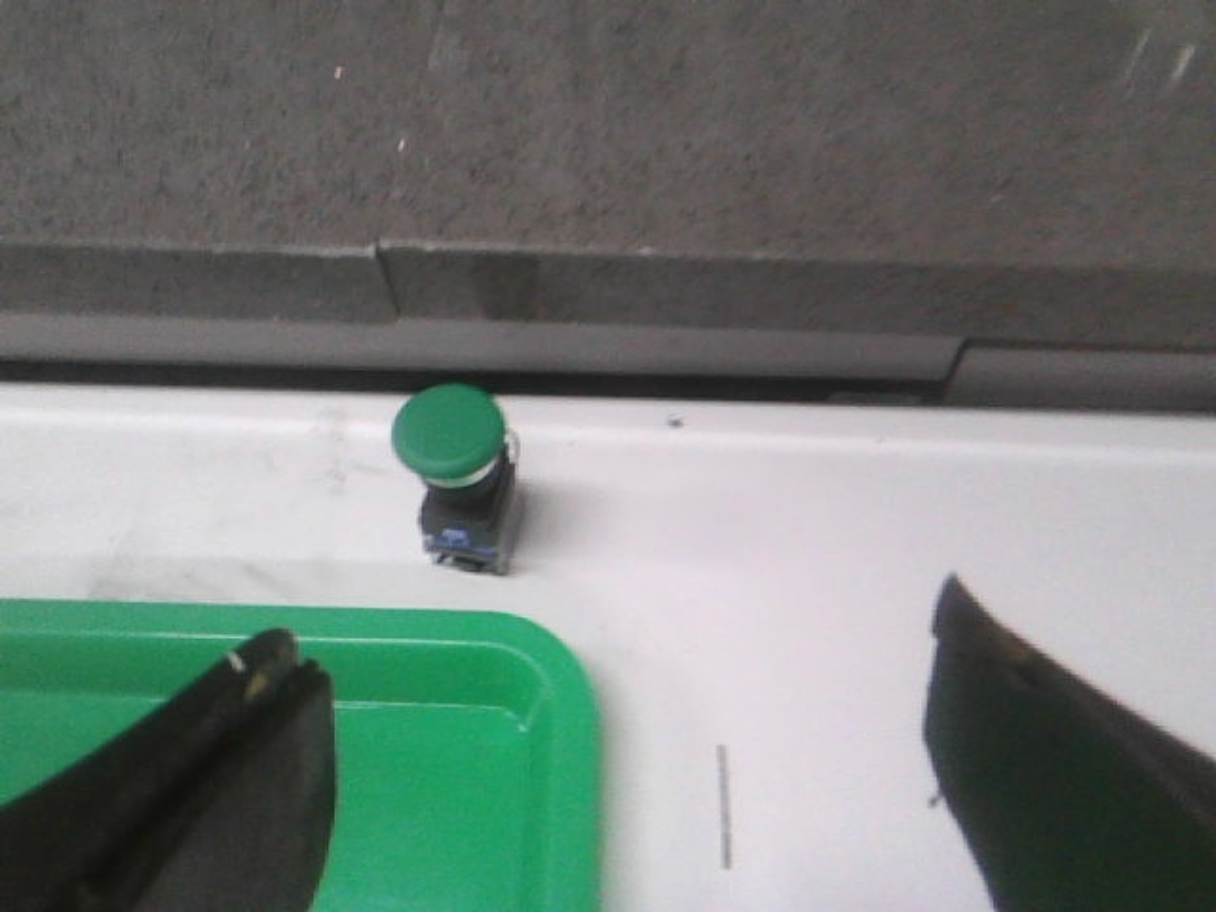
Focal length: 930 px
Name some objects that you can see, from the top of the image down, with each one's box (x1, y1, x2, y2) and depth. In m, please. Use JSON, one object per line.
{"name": "green push button", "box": [391, 384, 505, 486], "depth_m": 0.308}
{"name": "green tray", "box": [0, 600, 598, 912], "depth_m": 0.320}

